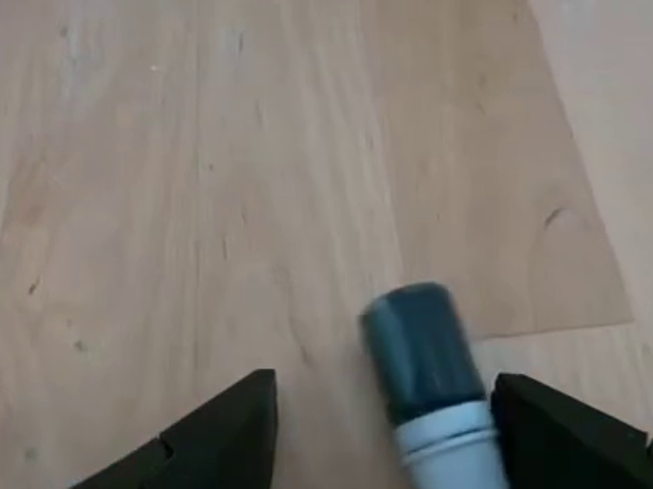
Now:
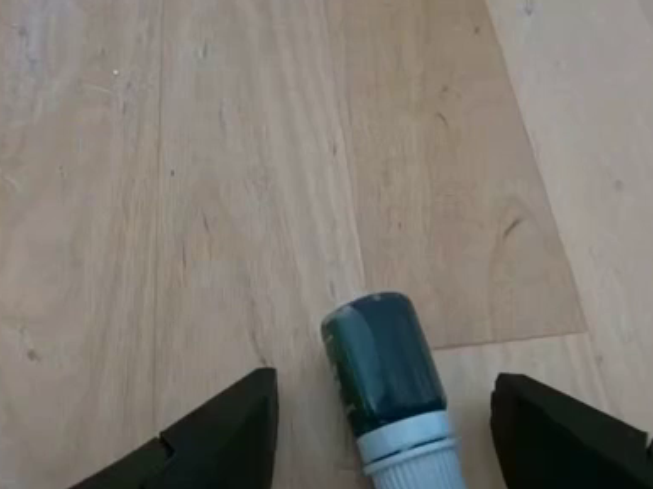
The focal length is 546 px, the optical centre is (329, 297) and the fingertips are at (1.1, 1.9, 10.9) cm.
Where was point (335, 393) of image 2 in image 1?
[373, 383]
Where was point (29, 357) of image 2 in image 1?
[77, 348]
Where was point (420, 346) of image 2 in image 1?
[457, 337]
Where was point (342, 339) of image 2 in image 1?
[377, 330]
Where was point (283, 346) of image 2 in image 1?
[322, 335]
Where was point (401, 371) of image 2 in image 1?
[437, 362]
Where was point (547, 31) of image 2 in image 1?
[587, 16]
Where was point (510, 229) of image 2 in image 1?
[551, 217]
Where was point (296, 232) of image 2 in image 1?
[334, 223]
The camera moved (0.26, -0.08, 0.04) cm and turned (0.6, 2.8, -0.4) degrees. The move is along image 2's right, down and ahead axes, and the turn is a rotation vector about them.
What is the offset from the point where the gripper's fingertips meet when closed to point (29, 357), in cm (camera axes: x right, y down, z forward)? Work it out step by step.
Same point in image 1: (77, 348)
Lens distortion: small
With the camera's turn undone = (77, 348) rotated by (-0.6, -2.8, 0.4) degrees = (43, 353)
Shift in x = 43 - 29 = 14 px
Pixels from centre = 43 - 329 = -286 px
Depth = (focal length * move right - pixels from centre * move ahead) / shift = (546 * 0.26 - (-286) * 0.04) / 14 = (141.96 - (-11.44)) / 14 = 153.4 / 14 = 11.0 cm
Right of the camera = (x - centre x) * depth / focal length = (29 - 329) * 11.0 / 546 = -6.0 cm
Down from the camera = (y - centre y) * depth / focal length = (357 - 297) * 11.0 / 546 = 1.2 cm
Offset = (right, down, depth) - fingertips = (-6.0, 1.2, 11.0) - (1.1, 1.9, 10.9) = (-7.1, -0.7, 0.1) cm
Between the fingers? no
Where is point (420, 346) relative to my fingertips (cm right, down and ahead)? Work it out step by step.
Same point in image 1: (457, 337)
Lens distortion: small
With the camera's turn undone = (457, 337) rotated by (-0.6, -2.8, 0.4) degrees = (429, 343)
Shift in x = 429 - 420 = 9 px, too small to triangulate
Depth by eye: about 10.1 cm
Right of the camera = (x - centre x) * depth / focal length = (420 - 329) * 10.1 / 546 = 1.7 cm
Down from the camera = (y - centre y) * depth / focal length = (346 - 297) * 10.1 / 546 = 0.9 cm
Offset = (right, down, depth) - fingertips = (1.7, 0.9, 10.1) - (1.1, 1.9, 10.9) = (0.6, -1.0, -0.8) cm
Between the fingers? maybe
